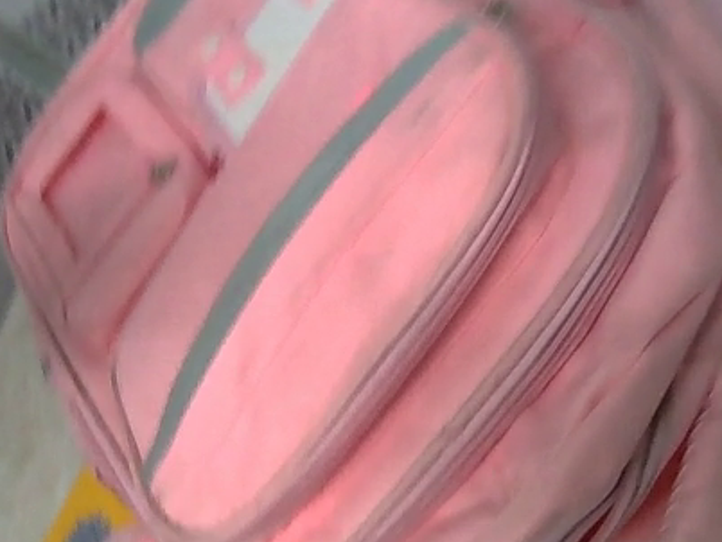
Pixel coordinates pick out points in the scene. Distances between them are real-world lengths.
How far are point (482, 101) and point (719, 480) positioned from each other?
5.04 inches

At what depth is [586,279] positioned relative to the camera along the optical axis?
0.647 feet

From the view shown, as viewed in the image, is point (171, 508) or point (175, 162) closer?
point (171, 508)

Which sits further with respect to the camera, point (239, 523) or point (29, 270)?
point (29, 270)

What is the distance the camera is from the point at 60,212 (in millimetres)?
415

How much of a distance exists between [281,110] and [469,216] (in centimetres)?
12.5

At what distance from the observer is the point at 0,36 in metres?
0.83

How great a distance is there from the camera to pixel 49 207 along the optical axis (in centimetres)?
42.4

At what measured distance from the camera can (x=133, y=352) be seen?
31.4 centimetres

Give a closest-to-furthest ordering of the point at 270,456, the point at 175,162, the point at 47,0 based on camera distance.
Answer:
the point at 270,456
the point at 175,162
the point at 47,0

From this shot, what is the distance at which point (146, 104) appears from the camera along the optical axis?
0.40m

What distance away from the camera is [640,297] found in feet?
0.64

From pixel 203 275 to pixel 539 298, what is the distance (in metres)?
0.15

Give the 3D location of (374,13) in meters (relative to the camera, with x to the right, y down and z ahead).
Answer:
(0.005, -0.097, 0.277)

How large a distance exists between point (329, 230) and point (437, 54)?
6.7 centimetres

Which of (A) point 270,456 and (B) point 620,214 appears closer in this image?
(B) point 620,214

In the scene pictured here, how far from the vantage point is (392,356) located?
0.21 meters

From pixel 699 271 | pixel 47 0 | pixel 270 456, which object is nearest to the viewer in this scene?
pixel 699 271

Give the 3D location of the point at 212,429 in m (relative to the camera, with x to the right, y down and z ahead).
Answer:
(-0.053, 0.057, 0.248)

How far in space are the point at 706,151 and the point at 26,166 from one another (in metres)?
0.41

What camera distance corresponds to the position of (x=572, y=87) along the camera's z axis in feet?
0.71

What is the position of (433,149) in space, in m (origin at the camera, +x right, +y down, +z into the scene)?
(0.023, -0.037, 0.223)

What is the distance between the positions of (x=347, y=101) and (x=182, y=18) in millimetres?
179
